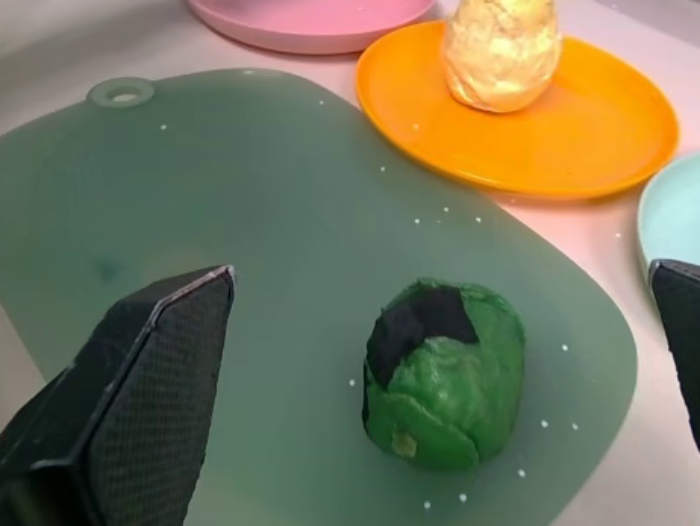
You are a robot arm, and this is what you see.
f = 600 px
[request] Please report the distance between the lens and the spot at pixel column 440, row 290.
[reply] About 197 mm
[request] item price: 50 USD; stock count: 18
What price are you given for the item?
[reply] The item price is 50 USD.
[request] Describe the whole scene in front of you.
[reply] A rounded green object with a black patch sits on a dark green mat, between the open jaws of my gripper. Behind it is an orange plate holding a shiny, pale yellowish lump, with parts of a pink plate and a light blue plate at the edges. The surface underneath is pale, and small white specks are scattered over the mat.
[request] I want to know how far the spot at pixel column 549, row 488 is from the camera.
[reply] About 201 mm
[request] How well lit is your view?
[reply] Fairly bright and clear.
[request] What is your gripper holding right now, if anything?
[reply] Nothing; the jaws are open.
[request] What's the depth of the green ball @ column 443, row 370 in this frame?
[reply] About 172 mm
[request] Can you tell how far the spot at pixel column 356, row 422 is from the camera?
[reply] About 216 mm
